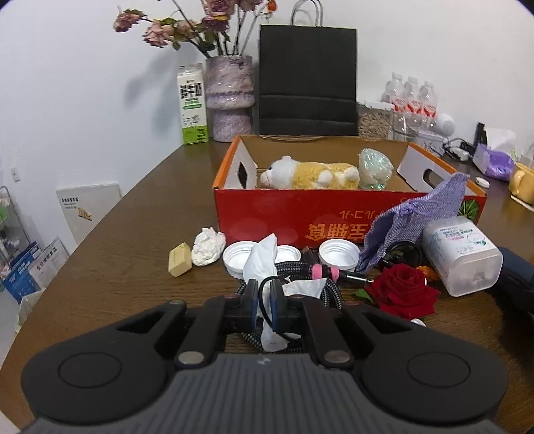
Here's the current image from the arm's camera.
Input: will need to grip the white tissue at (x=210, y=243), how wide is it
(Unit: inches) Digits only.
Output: 1
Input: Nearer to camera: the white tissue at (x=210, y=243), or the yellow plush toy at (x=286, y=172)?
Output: white tissue
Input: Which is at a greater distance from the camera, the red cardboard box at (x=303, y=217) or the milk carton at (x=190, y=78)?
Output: milk carton
